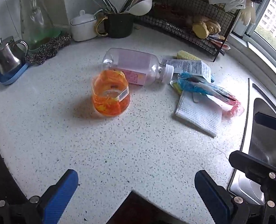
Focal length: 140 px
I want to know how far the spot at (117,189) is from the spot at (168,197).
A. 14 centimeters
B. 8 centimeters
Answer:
B
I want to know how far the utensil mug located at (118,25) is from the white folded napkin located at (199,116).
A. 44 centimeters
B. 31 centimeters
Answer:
B
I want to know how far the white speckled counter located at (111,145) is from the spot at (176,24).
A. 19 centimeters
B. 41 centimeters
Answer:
B
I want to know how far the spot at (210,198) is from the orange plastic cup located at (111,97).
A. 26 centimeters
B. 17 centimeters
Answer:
B
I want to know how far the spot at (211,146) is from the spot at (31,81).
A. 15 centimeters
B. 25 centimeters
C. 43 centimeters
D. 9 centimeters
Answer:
C
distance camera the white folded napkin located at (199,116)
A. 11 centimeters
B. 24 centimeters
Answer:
B
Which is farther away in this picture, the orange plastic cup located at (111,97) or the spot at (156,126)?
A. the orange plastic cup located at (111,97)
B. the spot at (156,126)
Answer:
B
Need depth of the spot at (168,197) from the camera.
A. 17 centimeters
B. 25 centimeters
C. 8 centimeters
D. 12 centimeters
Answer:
A
